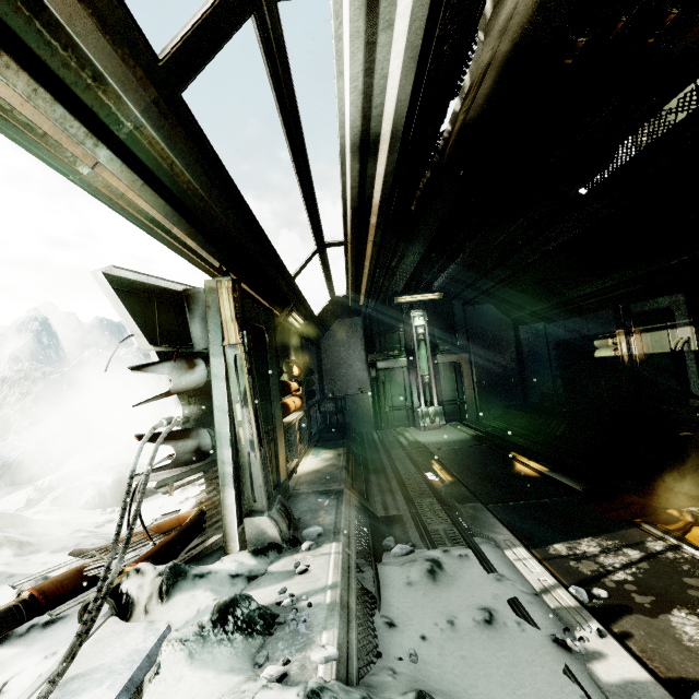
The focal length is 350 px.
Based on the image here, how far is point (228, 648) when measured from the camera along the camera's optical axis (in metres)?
2.09

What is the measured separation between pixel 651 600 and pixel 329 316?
8.71 m

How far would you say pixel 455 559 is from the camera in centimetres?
363

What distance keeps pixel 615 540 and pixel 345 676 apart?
11.3ft

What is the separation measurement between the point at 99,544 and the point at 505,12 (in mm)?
6845

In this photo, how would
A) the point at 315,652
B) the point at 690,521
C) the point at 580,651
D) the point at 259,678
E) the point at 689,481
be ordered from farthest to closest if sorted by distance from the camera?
the point at 689,481 > the point at 690,521 > the point at 580,651 > the point at 315,652 > the point at 259,678

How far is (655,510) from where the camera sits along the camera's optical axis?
4145 mm

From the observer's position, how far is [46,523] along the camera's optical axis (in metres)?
5.56

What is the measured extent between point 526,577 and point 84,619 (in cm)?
352

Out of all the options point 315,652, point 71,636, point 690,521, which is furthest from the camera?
point 690,521

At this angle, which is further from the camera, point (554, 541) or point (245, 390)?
point (554, 541)

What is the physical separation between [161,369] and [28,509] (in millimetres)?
6463

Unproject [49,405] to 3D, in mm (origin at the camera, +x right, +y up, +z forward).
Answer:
(-13524, -2537, 15766)

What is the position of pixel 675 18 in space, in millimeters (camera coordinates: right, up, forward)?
(2900, 2949, 3109)

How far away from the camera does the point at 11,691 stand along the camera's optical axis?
7.66ft

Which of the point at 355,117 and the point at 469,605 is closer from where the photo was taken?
the point at 355,117

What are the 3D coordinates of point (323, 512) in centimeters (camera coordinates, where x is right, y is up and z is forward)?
(-31, -197, 422)

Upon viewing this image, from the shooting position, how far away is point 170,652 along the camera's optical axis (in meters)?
1.99

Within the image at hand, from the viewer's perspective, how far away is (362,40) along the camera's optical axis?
6.86ft

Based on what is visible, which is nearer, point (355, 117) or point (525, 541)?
point (355, 117)

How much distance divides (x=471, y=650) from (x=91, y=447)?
49.7ft

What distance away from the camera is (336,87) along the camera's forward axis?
2.41 metres

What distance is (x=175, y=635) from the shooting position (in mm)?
2062
